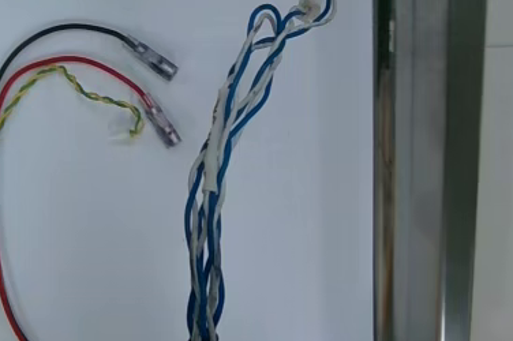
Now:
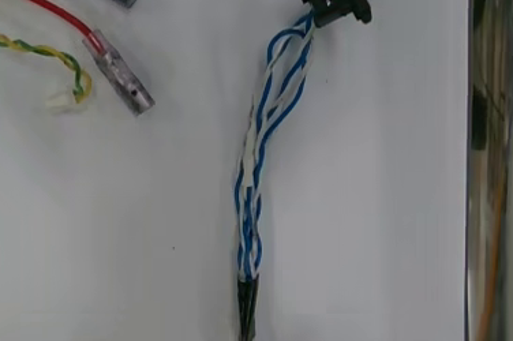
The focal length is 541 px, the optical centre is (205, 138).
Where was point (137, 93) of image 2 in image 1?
[171, 133]
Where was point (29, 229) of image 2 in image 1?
[85, 223]
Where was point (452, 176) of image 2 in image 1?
[362, 194]
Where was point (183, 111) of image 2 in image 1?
[198, 146]
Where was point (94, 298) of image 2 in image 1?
[126, 273]
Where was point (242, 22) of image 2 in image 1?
[239, 94]
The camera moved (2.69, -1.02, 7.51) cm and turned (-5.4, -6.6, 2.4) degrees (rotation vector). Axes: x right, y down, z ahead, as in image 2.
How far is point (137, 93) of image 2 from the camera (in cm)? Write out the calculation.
Same point in image 1: (171, 133)
Lens distortion: small
Corrected for the turn = (171, 133) rotated by (5.4, 6.6, -2.4) degrees = (232, 82)
Parallax in x = 232 − 137 = 95 px
Pixels from centre = 232 − 205 = 27 px
Depth = (focal length × move right − pixels from centre × move ahead) / parallax = (541 × 2.69 − 27 × 7.51) / 95 = (1455.29 − 202.77) / 95 = 1252.52 / 95 = 13.2 cm
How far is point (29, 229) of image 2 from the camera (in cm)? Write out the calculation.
Same point in image 1: (85, 223)
Lens distortion: small
Corrected for the turn = (85, 223) rotated by (5.4, 6.6, -2.4) degrees = (152, 174)
Parallax in x = 152 − 29 = 123 px
Pixels from centre = 152 − 205 = -53 px
Depth = (focal length × move right − pixels from centre × move ahead) / parallax = (541 × 2.69 − (-53) × 7.51) / 123 = (1455.29 − (-398.03)) / 123 = 1853.32 / 123 = 15.1 cm
